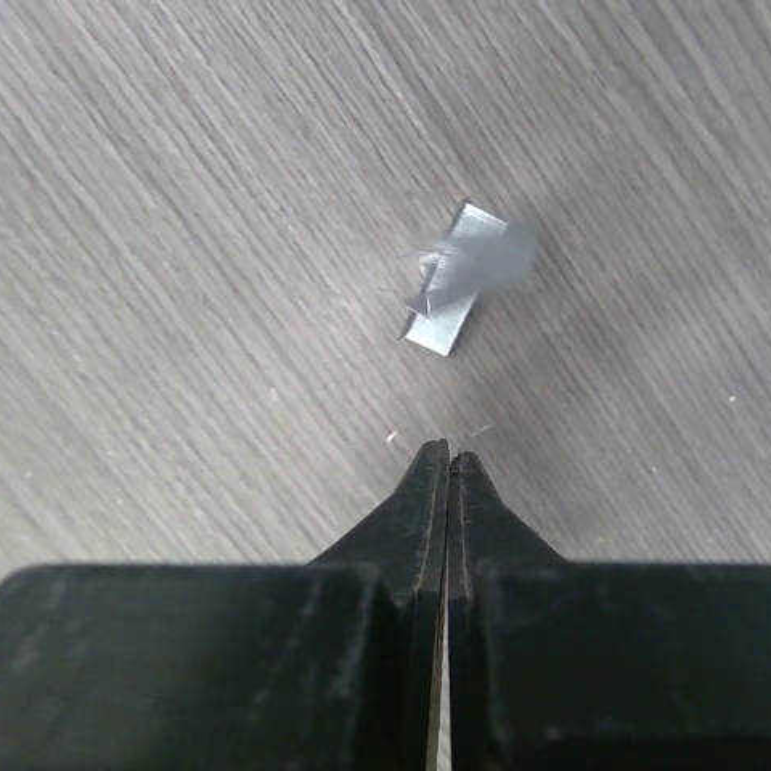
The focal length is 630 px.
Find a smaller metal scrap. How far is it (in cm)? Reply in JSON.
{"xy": [484, 256], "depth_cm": 15.0}
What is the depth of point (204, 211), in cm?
15.3
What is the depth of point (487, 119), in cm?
14.4
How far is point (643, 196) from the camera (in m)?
0.145
